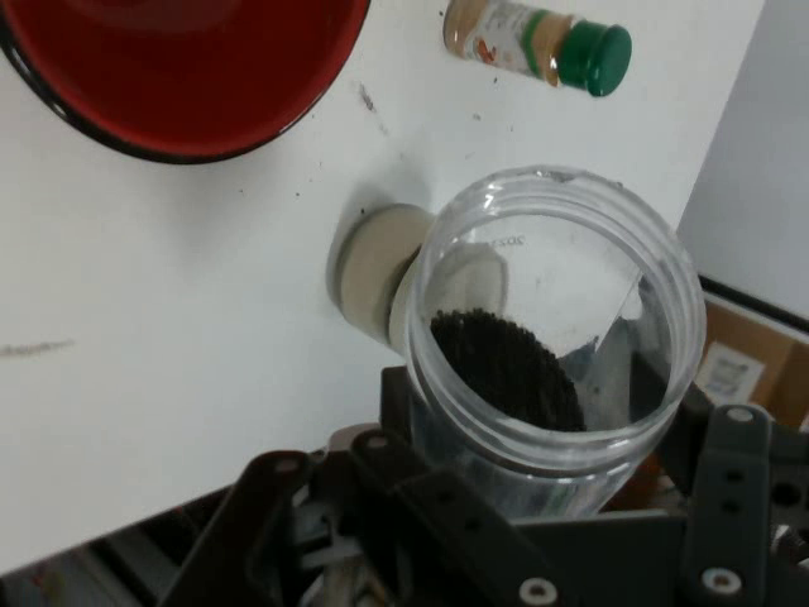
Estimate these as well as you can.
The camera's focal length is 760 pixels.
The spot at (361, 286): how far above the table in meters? It's 0.031 m up.
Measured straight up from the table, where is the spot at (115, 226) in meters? Its height is 0.000 m.
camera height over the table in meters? The camera is at 0.287 m.
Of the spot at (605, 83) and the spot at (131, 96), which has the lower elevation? The spot at (131, 96) is lower.
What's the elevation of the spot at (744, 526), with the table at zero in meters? It's 0.276 m up.
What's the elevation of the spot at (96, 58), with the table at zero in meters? It's 0.030 m up.
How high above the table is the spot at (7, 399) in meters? Its height is 0.000 m.
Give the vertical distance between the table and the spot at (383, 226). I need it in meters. It's 0.022 m up.
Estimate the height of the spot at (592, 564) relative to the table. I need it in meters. It's 0.263 m up.
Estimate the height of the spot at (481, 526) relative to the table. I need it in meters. It's 0.250 m up.
